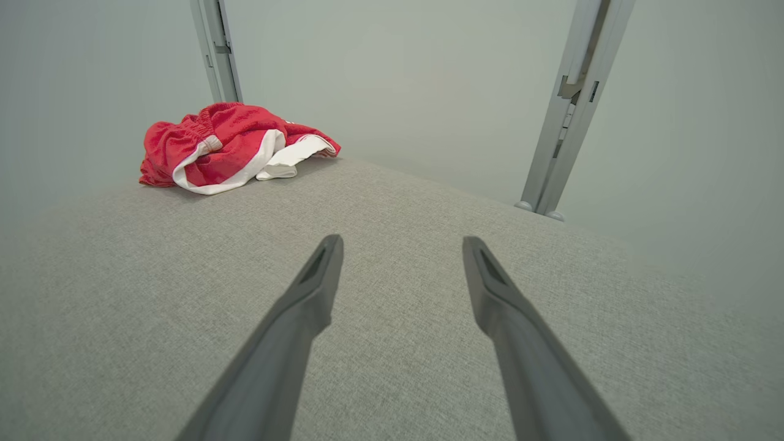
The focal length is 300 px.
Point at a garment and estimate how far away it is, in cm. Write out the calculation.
Pixel: (221, 146)
Edges: (141, 165), (310, 127)
Size in pixels = √((310 - 141)² + (165 - 127)²) = 173 px
Physical size ≈ 24.0 cm
Depth = focal length · physical size / size in pixels = 300 · 24.0 / 173 = 41.6 cm
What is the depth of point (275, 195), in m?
0.384
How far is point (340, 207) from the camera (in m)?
0.360
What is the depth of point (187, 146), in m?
0.365
